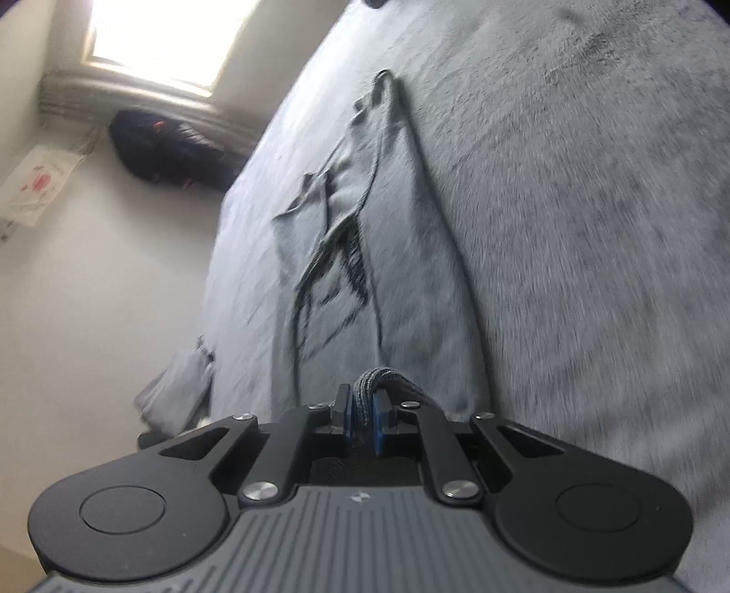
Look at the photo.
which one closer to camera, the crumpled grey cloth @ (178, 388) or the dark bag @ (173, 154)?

I'd say the crumpled grey cloth.

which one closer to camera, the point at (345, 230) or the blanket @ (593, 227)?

I'd say the blanket @ (593, 227).

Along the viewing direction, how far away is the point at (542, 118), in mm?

Roughly 173mm.

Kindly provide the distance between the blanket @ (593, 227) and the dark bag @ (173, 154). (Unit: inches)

That's roughly 104.4in.

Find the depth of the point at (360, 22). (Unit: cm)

I'd estimate 68.8cm.

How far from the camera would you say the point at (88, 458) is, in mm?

The camera is 1249mm from the point at (88, 458).

